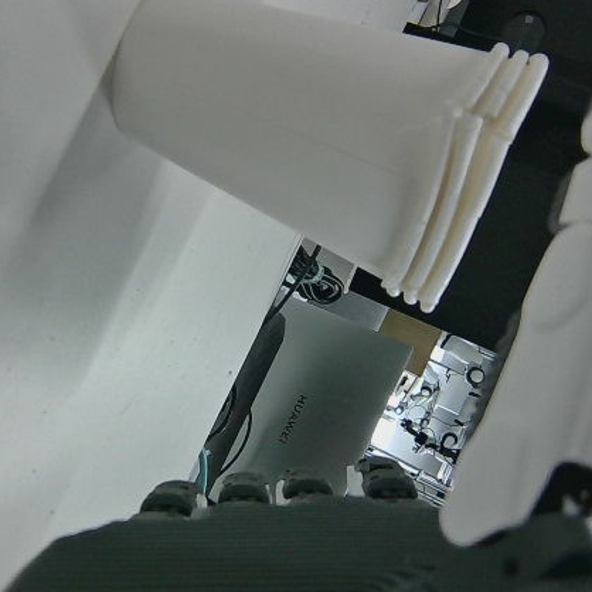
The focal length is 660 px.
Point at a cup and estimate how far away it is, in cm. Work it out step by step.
Location: (291, 126)
Opposite edges: (130, 22), (492, 187)
Size in the image = sqrt((492 - 130)**2 + (187 - 22)**2) = 398 px
True size ~ 11.8 cm
Depth = focal length * true size / size in the image = 660 * 11.8 / 398 = 19.6 cm
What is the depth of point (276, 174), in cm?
19.2
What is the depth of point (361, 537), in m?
0.10
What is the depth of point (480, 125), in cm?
16.7
